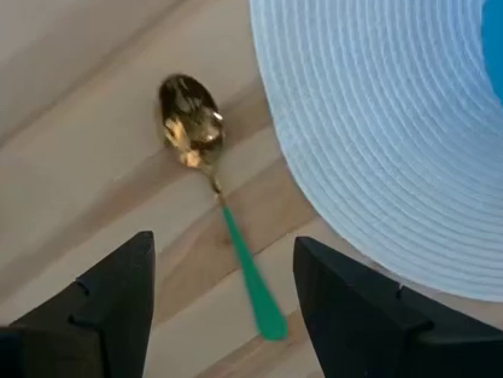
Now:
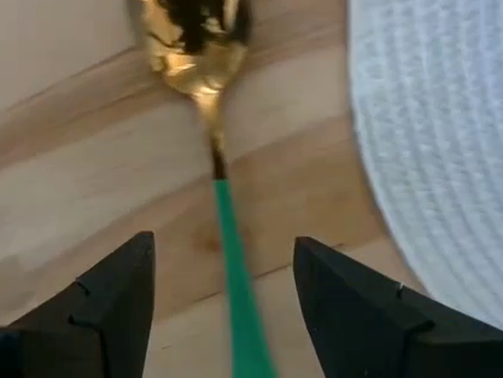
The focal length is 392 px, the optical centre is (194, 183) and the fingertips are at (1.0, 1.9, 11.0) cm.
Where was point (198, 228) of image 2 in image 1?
[217, 234]
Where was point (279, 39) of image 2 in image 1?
[237, 130]
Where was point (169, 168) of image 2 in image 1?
[194, 207]
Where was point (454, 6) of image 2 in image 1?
[320, 96]
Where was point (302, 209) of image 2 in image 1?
[271, 211]
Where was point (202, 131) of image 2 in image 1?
[207, 183]
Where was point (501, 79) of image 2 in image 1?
[353, 126]
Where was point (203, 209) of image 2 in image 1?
[217, 223]
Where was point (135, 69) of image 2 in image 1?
[165, 160]
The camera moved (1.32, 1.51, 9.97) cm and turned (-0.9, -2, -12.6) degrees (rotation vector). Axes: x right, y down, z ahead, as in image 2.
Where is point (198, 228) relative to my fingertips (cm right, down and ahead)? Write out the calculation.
Match in image 1: (217, 234)
Lens distortion: small
With the camera's turn undone = (217, 234) rotated by (0.9, 2, 12.6) degrees = (220, 233)
Parallax in x = 220 − 198 = 22 px
Pixels from centre = 220 − 194 = 26 px
Depth = (focal length × move right − pixels from centre × move ahead) ÷ parallax = (392 × 1.32 − 26 × 9.97) ÷ 22 = (517.44 − 259.22) ÷ 22 = 258.22 ÷ 22 = 11.7 cm
Right of the camera = (x − centre x) × depth ÷ focal length = (198 − 194) × 11.7 ÷ 392 = 0.1 cm
Down from the camera = (y − centre y) × depth ÷ focal length = (228 − 183) × 11.7 ÷ 392 = 1.3 cm
From the fingertips = (right, down, depth) − fingertips = (0.1, 1.3, 11.7) − (1.0, 1.9, 11.0) = (-0.9, -0.6, 0.7) cm
If I closed now, would that point be between the fingertips? maybe
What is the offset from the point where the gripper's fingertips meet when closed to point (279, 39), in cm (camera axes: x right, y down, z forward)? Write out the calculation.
Match in image 1: (237, 130)
Lens distortion: small
With the camera's turn undone = (237, 130) rotated by (0.9, 2, 12.6) degrees = (262, 136)
Parallax in y = 136 − 39 = 97 px
Pixels from centre = 136 − 183 = -47 px
Depth = (focal length × move down − pixels from centre × move ahead) ÷ parallax = (392 × 1.51 − (-47) × 9.97) ÷ 97 = (591.92 − (-468.59)) ÷ 97 = 1060.51 ÷ 97 = 10.9 cm
Right of the camera = (x − centre x) × depth ÷ focal length = (279 − 194) × 10.9 ÷ 392 = 2.4 cm
Down from the camera = (y − centre y) × depth ÷ focal length = (39 − 183) × 10.9 ÷ 392 = -4.0 cm
From the fingertips = (right, down, depth) − fingertips = (2.4, -4.0, 10.9) − (1.0, 1.9, 11.0) = (1.4, -5.9, -0.1) cm
If I closed now, would that point be between the fingertips? no
